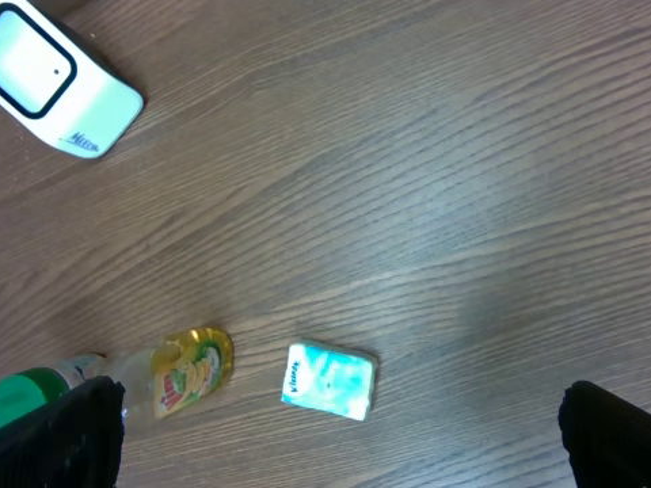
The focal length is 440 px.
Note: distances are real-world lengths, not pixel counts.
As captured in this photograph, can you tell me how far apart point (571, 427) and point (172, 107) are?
0.45m

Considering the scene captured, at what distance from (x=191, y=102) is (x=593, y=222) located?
1.253ft

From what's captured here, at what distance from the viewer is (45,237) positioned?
49.1 cm

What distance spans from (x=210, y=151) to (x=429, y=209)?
0.22 m

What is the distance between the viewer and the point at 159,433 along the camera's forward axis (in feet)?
1.46

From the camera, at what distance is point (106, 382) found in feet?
0.28

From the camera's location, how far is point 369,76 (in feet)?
1.28

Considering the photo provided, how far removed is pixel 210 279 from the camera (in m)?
0.43

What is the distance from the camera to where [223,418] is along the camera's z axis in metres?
0.42

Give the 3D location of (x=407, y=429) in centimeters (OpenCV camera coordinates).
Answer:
(7.1, 15.9, 37.4)

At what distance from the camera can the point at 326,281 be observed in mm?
399

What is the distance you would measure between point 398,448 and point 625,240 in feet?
0.83

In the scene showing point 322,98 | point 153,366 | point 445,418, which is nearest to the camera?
point 153,366

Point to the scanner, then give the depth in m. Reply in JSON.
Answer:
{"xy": [46, 73], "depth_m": 0.406}

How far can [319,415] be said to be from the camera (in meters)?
0.40

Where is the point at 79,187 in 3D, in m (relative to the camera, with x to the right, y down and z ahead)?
(-0.260, -0.060, 0.480)

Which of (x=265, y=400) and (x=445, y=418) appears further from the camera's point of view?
(x=265, y=400)

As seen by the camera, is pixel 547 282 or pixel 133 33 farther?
pixel 133 33
